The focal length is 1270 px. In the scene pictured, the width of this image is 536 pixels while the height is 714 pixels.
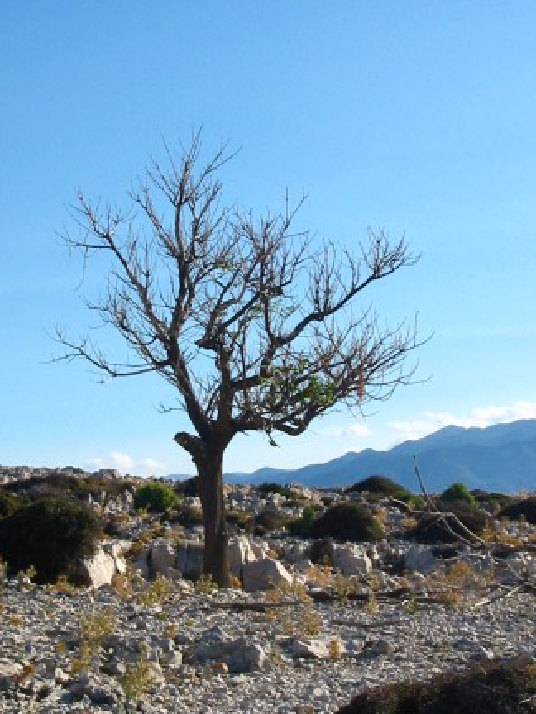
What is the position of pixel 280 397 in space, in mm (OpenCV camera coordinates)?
(193, 638, 19942)

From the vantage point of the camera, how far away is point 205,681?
12587 mm

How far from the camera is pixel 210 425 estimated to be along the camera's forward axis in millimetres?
20515

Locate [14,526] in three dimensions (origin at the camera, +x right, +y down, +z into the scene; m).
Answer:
(-4.14, 2.77, 20.61)

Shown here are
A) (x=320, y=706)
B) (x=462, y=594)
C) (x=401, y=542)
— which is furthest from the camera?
(x=401, y=542)

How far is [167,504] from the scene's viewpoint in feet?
117

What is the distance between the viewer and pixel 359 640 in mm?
15513

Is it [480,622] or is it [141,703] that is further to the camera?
[480,622]

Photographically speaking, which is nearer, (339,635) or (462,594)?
(339,635)

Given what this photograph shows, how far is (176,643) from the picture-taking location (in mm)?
14319

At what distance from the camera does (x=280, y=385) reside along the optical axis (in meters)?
20.0

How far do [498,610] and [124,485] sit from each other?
26669 millimetres

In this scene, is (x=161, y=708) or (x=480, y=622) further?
(x=480, y=622)

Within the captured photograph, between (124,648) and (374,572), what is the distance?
33.5 ft

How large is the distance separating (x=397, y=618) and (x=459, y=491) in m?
29.0

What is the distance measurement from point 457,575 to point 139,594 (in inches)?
230

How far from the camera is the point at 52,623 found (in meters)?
15.3

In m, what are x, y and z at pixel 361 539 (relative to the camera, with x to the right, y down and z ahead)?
(2.23, 4.38, 30.46)

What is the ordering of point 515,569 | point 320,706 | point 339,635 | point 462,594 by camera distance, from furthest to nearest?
point 515,569, point 462,594, point 339,635, point 320,706

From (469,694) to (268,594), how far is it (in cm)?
891

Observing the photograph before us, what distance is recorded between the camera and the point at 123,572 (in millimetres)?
20736

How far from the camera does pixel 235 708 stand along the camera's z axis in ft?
37.4

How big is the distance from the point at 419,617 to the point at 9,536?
22.9 feet
